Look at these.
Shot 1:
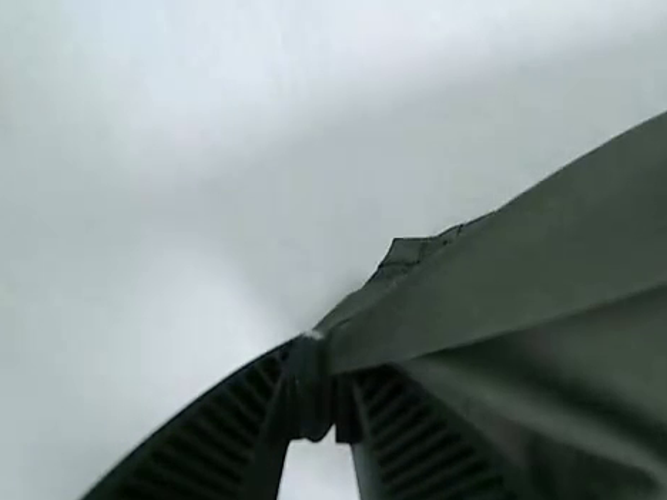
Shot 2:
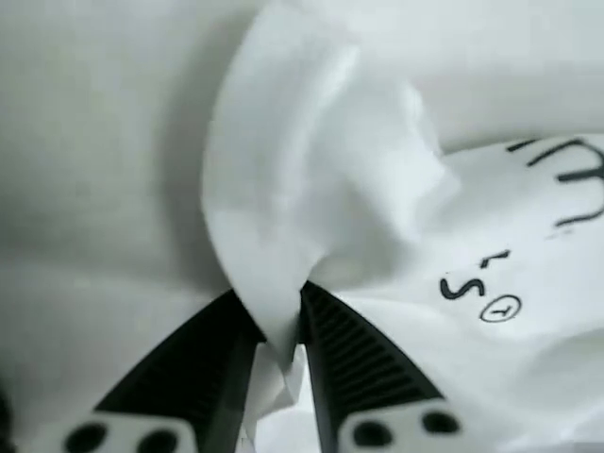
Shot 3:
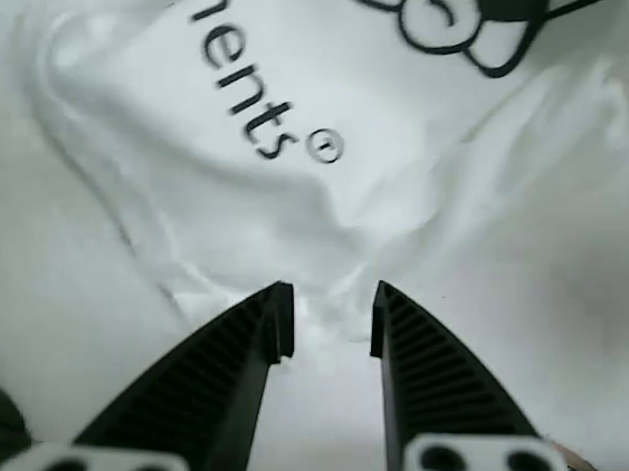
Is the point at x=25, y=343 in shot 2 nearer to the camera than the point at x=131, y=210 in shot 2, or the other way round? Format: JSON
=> {"value": "point at x=131, y=210 in shot 2"}
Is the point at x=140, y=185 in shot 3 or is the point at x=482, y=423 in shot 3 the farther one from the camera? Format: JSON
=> {"value": "point at x=140, y=185 in shot 3"}
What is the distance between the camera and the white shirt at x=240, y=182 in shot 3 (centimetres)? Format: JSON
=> {"value_cm": 19.1}
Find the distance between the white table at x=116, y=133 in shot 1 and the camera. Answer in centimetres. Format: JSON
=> {"value_cm": 22.9}
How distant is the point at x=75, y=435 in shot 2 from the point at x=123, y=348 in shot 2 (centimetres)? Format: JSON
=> {"value_cm": 4.5}
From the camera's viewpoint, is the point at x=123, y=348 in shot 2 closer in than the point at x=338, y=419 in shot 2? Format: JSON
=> {"value": false}
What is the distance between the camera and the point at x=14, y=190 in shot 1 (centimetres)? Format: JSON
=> {"value_cm": 23.9}
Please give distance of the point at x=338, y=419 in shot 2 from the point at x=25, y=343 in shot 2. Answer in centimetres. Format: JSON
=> {"value_cm": 9.1}
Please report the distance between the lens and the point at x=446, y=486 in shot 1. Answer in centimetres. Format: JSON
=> {"value_cm": 9.0}
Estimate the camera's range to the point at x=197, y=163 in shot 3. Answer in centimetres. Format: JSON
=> {"value_cm": 18.8}
